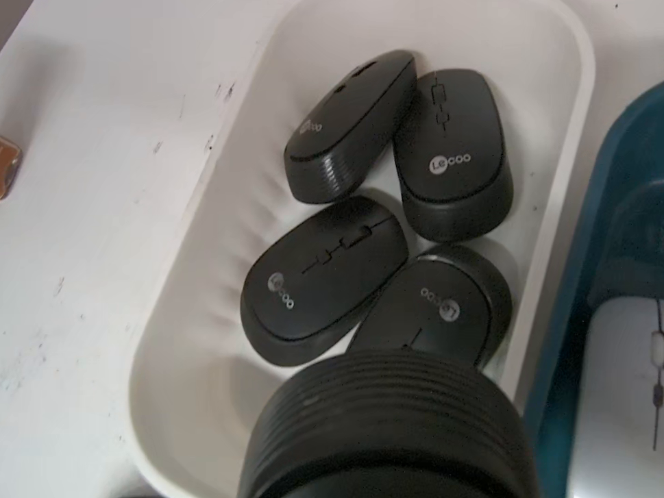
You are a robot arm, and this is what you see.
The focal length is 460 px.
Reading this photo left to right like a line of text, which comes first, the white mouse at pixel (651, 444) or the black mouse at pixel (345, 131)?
the black mouse
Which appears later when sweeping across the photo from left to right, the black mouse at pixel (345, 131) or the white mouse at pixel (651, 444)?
the white mouse
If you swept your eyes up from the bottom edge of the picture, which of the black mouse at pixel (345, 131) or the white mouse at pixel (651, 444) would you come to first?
the white mouse
